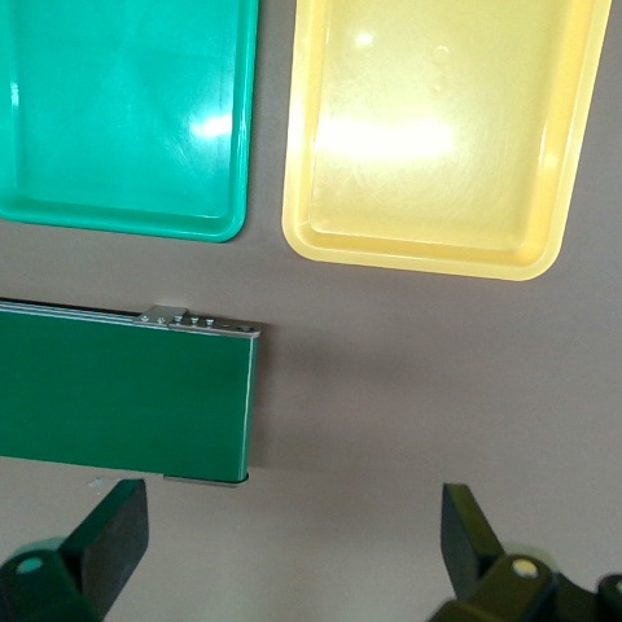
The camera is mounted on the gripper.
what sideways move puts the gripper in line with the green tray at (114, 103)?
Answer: left 0.193m
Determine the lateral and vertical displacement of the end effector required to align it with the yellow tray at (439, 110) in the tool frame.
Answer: right 0.115m; up 0.213m
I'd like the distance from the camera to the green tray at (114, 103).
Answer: 0.473m
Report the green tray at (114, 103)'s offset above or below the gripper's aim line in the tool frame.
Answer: up 0.222m
